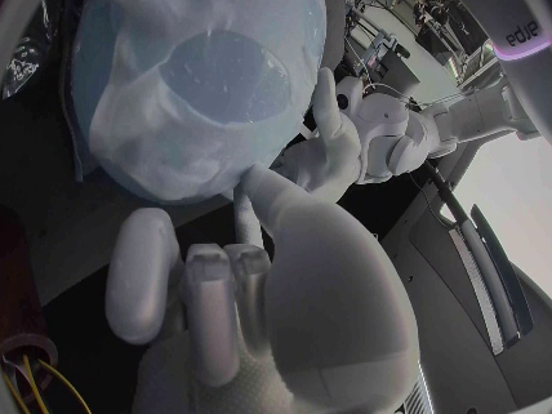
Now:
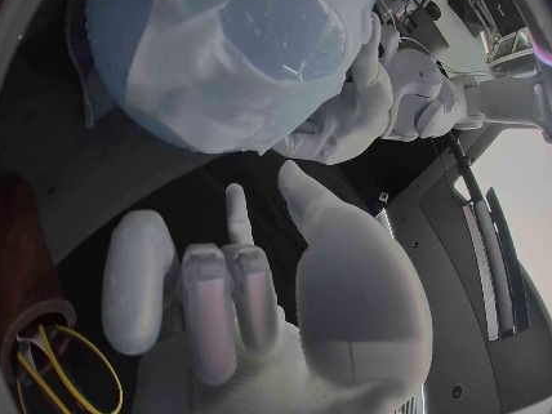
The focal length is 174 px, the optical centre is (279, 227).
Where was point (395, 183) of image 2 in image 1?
[383, 223]
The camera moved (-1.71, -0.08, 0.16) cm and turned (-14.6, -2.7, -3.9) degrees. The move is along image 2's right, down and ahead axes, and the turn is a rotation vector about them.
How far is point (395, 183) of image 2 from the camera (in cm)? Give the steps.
Match in image 1: (383, 223)
Lens distortion: too large to triangulate
Depth by eye ≈ 224.7 cm
